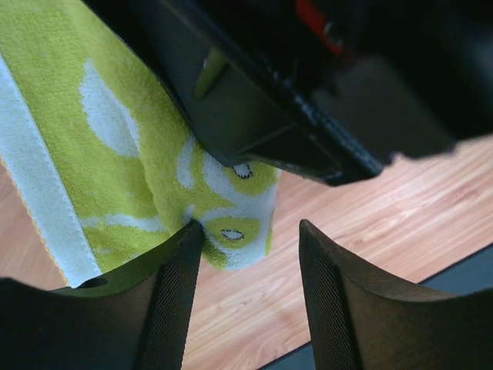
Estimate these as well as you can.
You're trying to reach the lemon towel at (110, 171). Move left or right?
Left.
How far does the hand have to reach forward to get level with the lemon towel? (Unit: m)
0.005 m.
